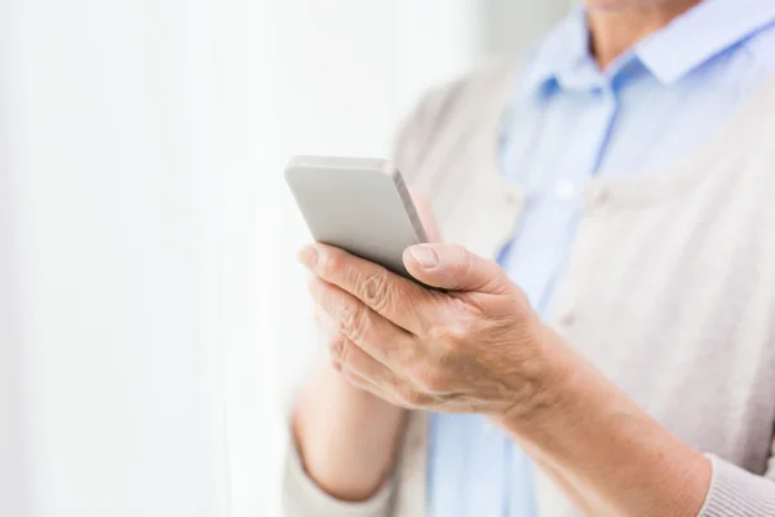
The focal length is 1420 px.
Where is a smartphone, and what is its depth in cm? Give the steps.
Location: (357, 207)
Opposite edges: (289, 162), (419, 243)
Span in the image = √((419 - 289)² + (243 - 162)²) = 153 px
Real span ≈ 8.2 cm
Depth = focal length × real span / span in the image = 1420 × 8.2 / 153 = 76.1 cm
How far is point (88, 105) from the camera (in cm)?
82.7
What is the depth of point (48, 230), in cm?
81.7
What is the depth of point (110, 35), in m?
0.834
